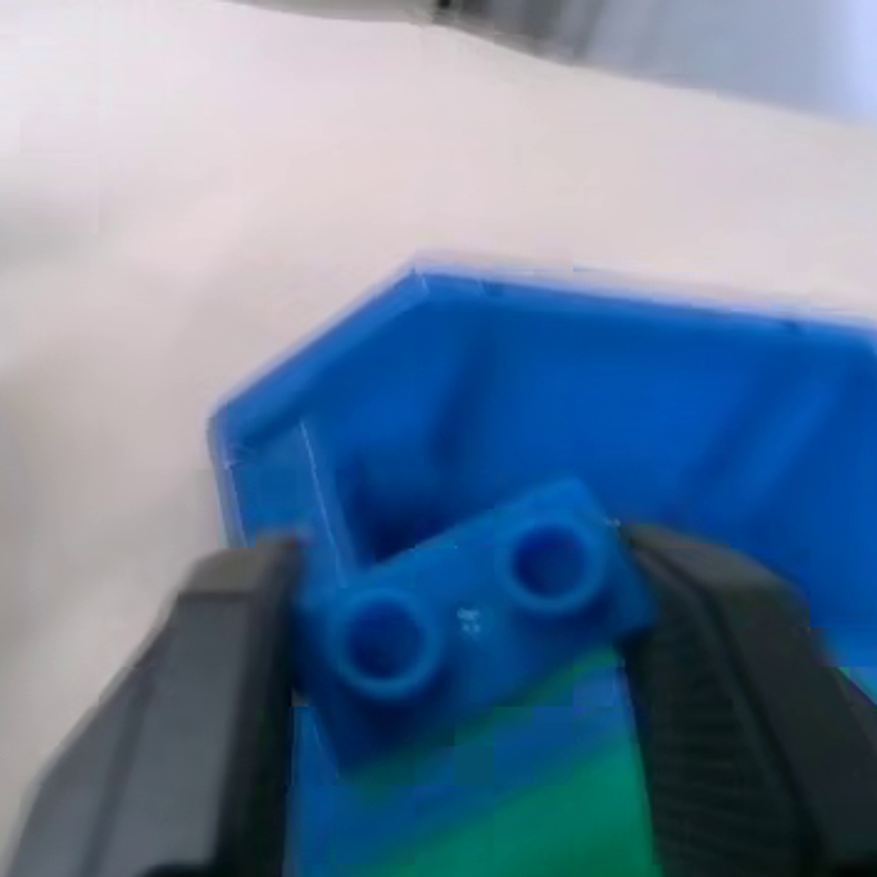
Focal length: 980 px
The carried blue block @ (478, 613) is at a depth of 3 inches.
